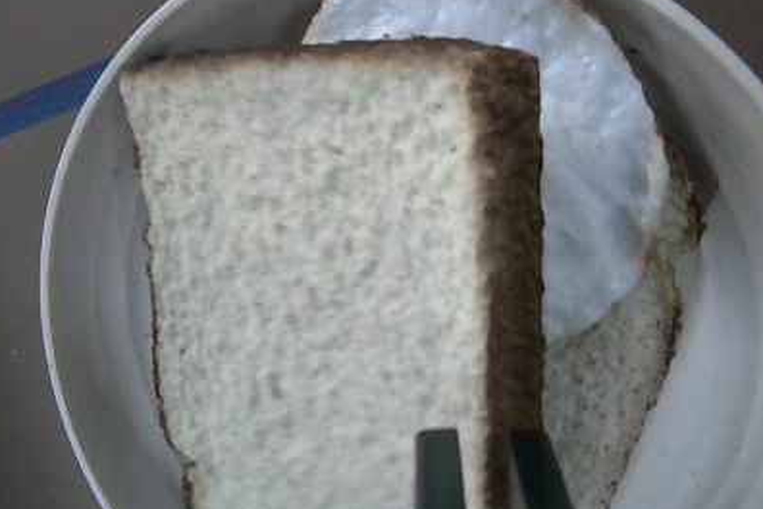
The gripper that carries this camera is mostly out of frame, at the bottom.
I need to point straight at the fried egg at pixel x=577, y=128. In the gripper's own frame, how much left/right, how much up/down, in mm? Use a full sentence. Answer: The in-plane displacement from the gripper axis to the fried egg at pixel x=577, y=128 amounts to 22 mm to the right and 64 mm up.
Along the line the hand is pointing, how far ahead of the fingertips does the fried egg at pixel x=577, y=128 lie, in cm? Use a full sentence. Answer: The gripper's remaining advance to be level with the fried egg at pixel x=577, y=128 is 3.4 cm.
